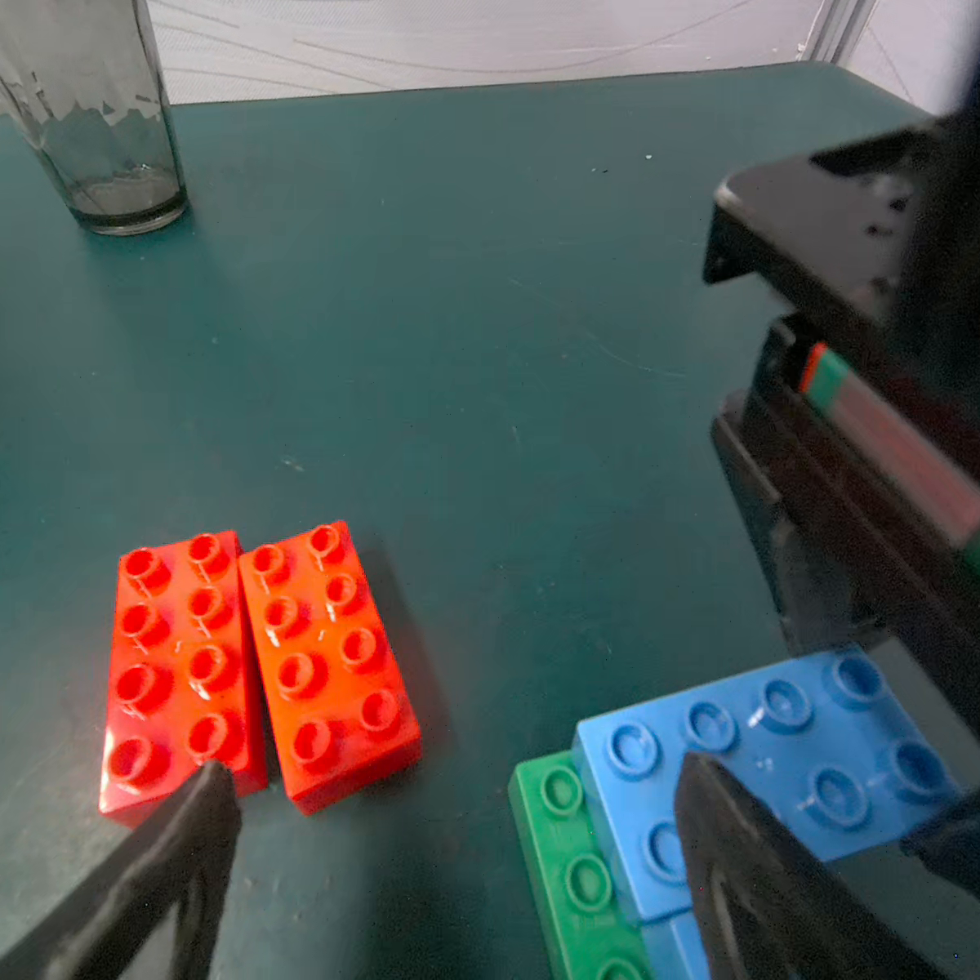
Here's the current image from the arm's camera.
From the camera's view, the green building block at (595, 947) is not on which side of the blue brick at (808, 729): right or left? right
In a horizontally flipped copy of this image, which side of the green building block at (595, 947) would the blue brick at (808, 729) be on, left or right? left
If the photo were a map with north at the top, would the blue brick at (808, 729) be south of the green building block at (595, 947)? no
